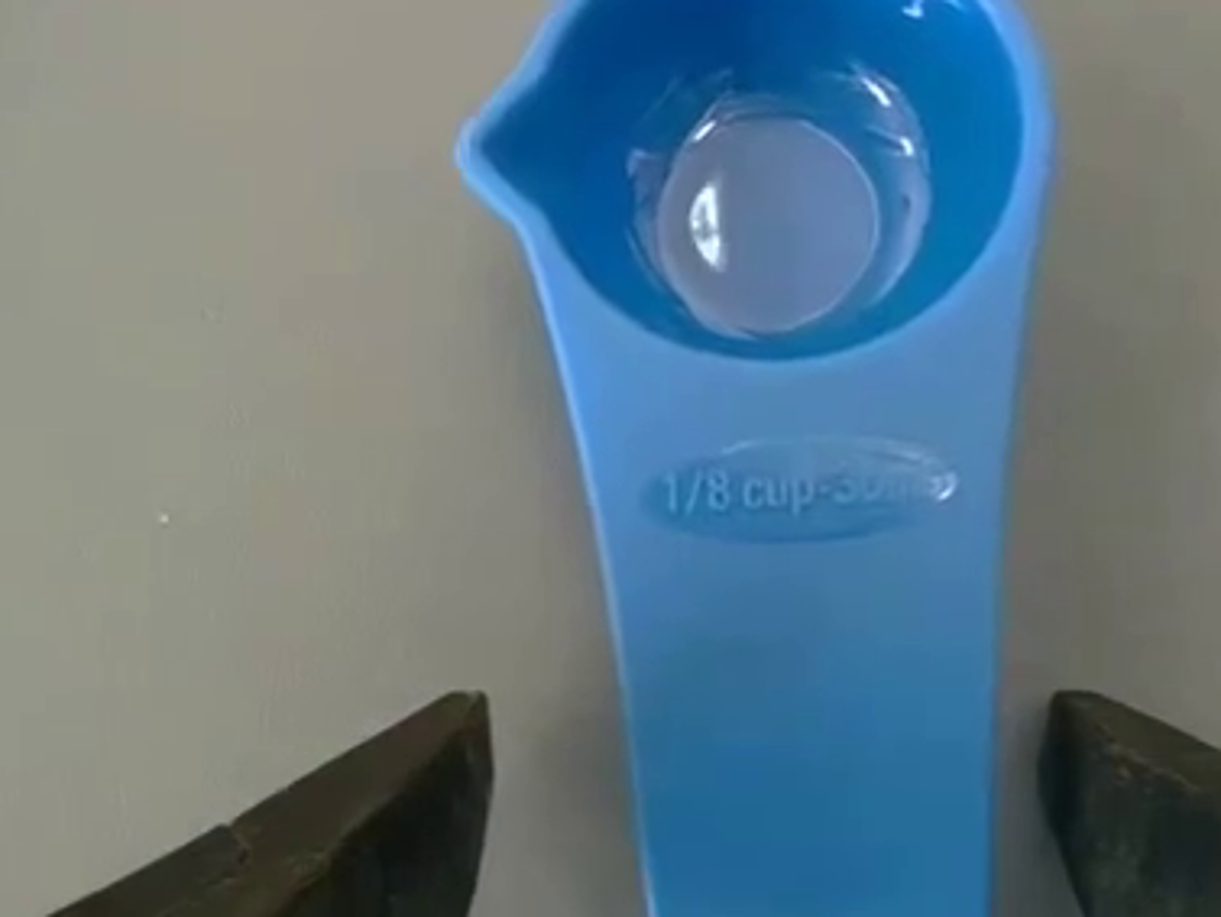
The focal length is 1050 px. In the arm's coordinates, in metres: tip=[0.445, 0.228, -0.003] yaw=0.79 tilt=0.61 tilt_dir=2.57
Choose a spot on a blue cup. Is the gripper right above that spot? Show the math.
Blue cup: pixel (765, 448)
Going straight down, the gripper lands at: (773, 739)
Error right in the image ≈ 0.002 m
Error up in the image ≈ 0.021 m
Image right, in the arm's axes = (cos(yaw), sin(yaw)) = (cos(0.79), sin(0.79)) = (0.704, 0.710)
Image up, in the arm's axes = (-sin(yaw), cos(yaw)) = (-0.710, 0.704)
Move = error right × image right + error up × image up = 0.002 × (0.704, 0.710) + 0.021 × (-0.710, 0.704) = (-0.014, 0.016) m
Goal = tip + move = (0.445, 0.228) + (-0.014, 0.016) = (0.431, 0.244) m
Distance to move = √((-0.014)² + 0.016²) = 0.021 m
Lined up (within 0.02 m)? 0.021 ≥ 0.02, so no
